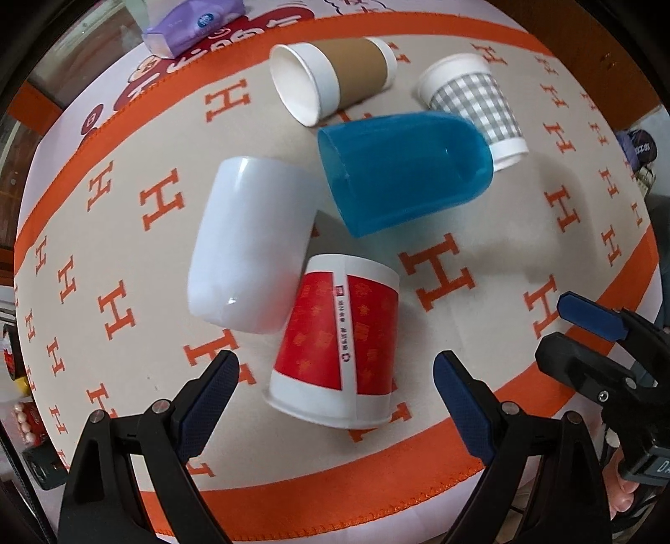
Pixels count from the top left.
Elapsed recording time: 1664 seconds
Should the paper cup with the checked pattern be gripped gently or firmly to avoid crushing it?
Gently
How far is the orange-and-beige H-pattern cloth at <125, 218> from me, looking through this camera?
17.8 cm
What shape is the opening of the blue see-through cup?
The opening of the blue cup is round.
Identify whichever of the point at <152, 290> and the brown-sleeved cup at <335, 75> lies farther from the camera.
the point at <152, 290>
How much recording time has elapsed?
1664 seconds
Given 40 cm, is the point at <502, 304> nearer the camera than that?
yep
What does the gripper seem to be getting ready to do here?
Pick up or sort cups
